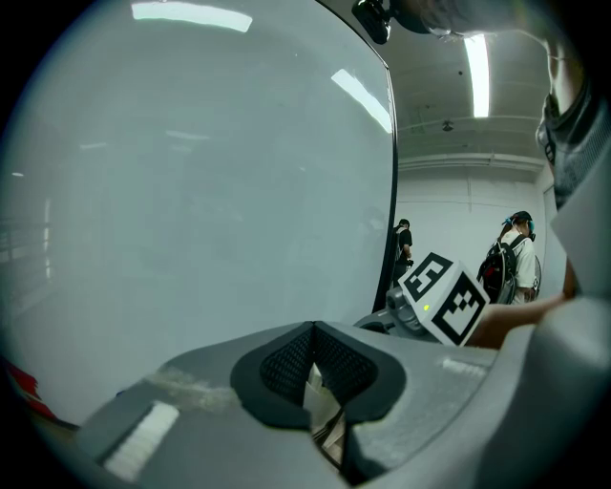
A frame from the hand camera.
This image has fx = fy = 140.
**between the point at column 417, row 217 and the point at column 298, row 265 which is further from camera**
point at column 417, row 217

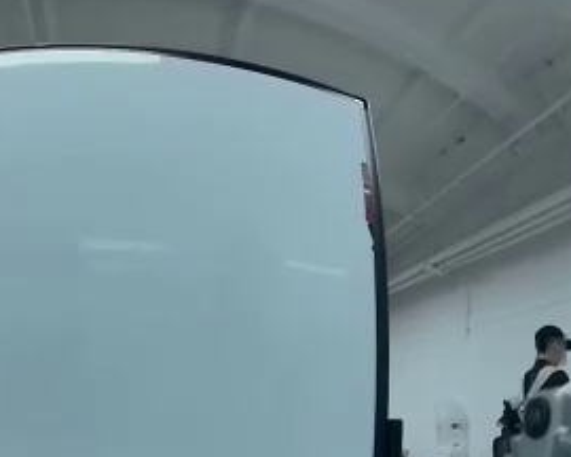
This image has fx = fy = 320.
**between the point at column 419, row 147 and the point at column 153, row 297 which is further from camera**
point at column 419, row 147

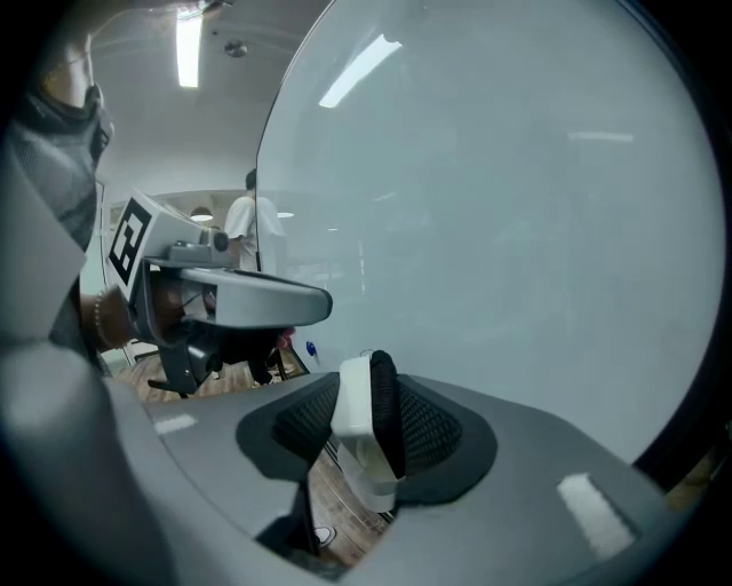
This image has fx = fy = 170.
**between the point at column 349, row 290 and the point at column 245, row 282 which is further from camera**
point at column 349, row 290

